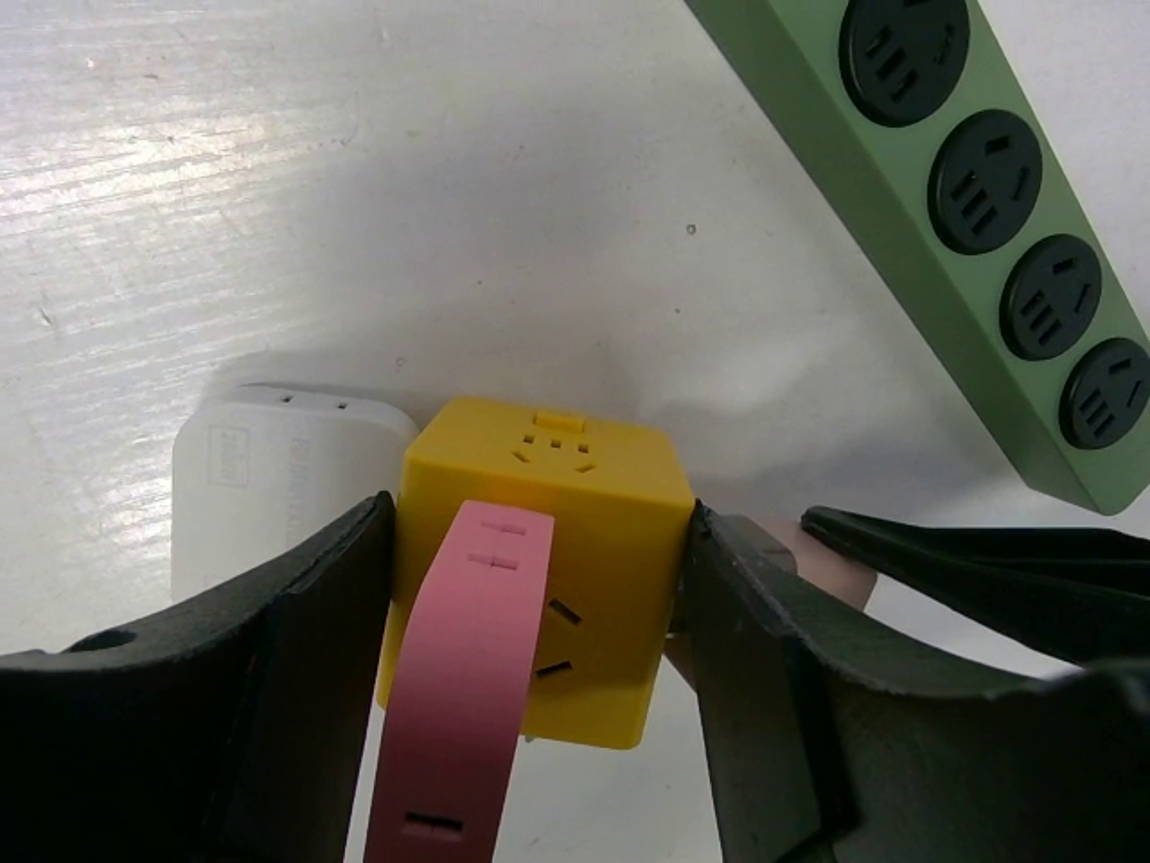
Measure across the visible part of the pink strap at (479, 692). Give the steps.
Actual span ≈ 1.7 cm
Endpoints: (394, 676), (526, 702)
Span in the image = √((526 - 394)² + (702 - 676)²) = 135 px
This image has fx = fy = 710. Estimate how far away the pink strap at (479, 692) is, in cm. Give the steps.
Distance from the camera = focal length · actual span / span in the image = 710 · 1.7 / 135 = 8.9 cm
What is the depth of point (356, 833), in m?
0.222
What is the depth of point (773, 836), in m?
0.084
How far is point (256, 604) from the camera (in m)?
0.089
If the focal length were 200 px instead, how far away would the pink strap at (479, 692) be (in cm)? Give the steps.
Distance from the camera = focal length · actual span / span in the image = 200 · 1.7 / 135 = 2.5 cm
